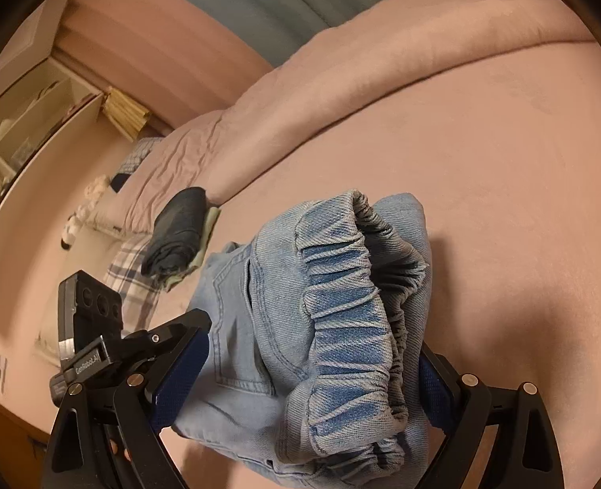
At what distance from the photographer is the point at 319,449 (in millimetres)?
63

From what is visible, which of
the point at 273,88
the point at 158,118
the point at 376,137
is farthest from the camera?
the point at 158,118

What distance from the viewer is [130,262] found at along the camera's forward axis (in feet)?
2.256

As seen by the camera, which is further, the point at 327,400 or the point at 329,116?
the point at 329,116

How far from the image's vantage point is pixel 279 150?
0.470 m

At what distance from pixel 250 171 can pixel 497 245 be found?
491 millimetres

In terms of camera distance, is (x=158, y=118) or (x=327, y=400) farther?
(x=158, y=118)

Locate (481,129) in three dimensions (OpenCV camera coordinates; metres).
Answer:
(0.183, -0.122, 0.181)

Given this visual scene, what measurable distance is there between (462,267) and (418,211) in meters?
0.066

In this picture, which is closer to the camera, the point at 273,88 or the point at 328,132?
the point at 328,132

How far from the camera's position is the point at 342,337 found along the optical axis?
0.256 ft

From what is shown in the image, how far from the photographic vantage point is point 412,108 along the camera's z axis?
0.911 ft

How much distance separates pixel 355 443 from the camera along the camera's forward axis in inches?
2.41

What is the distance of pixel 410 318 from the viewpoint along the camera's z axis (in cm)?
9.6

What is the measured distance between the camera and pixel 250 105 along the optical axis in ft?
2.766

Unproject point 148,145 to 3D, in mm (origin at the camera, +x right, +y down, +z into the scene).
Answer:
(-870, -582, 1143)

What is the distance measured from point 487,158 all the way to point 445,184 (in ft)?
0.173

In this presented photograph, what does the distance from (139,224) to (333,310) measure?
0.974 meters

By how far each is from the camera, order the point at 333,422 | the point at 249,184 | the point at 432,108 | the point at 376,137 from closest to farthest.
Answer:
the point at 333,422
the point at 432,108
the point at 376,137
the point at 249,184

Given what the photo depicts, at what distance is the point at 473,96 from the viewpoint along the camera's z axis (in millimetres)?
206

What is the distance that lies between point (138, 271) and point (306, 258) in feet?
2.579

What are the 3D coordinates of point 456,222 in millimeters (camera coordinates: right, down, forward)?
(121, -19, 164)

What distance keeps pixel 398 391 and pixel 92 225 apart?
141.3 centimetres
